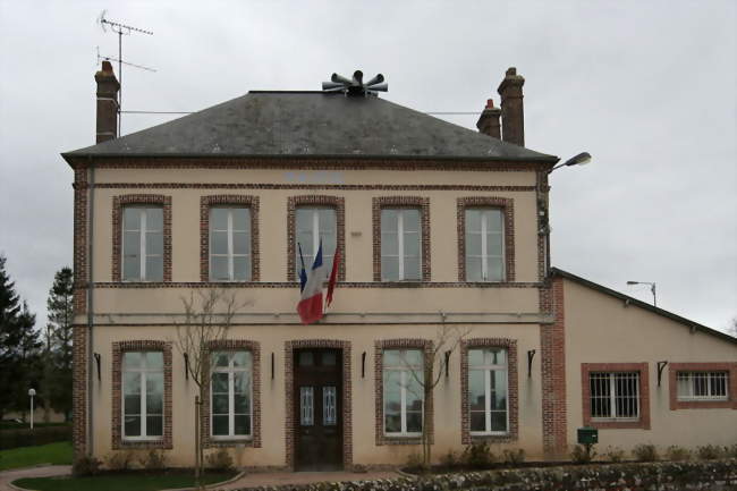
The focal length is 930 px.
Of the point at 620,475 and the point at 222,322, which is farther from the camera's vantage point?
the point at 222,322

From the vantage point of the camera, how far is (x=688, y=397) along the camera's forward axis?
2098cm

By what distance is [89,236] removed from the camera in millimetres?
20266

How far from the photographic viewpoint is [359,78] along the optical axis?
2359 cm

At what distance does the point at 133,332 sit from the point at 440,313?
264 inches

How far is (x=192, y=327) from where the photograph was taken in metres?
20.1

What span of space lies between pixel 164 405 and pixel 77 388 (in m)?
1.88

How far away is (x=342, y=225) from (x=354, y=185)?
0.93 m

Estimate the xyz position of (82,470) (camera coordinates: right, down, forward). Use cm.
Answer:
(-595, 467, 1930)

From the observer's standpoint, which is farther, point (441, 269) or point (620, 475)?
point (441, 269)

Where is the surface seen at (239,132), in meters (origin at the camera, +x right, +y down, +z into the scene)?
(-2.96, -2.61, 21.39)

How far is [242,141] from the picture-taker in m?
21.0

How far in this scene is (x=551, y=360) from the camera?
20.8 meters

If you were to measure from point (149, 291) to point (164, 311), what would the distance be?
55cm

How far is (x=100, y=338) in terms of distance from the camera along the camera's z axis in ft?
65.7

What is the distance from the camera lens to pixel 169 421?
19.8m

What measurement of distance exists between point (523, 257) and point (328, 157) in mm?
4946

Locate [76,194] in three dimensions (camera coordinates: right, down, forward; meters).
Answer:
(-6.41, -1.12, 20.38)

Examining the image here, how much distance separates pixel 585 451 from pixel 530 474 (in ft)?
29.3

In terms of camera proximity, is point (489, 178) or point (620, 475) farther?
point (489, 178)

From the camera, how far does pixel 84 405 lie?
1980 centimetres
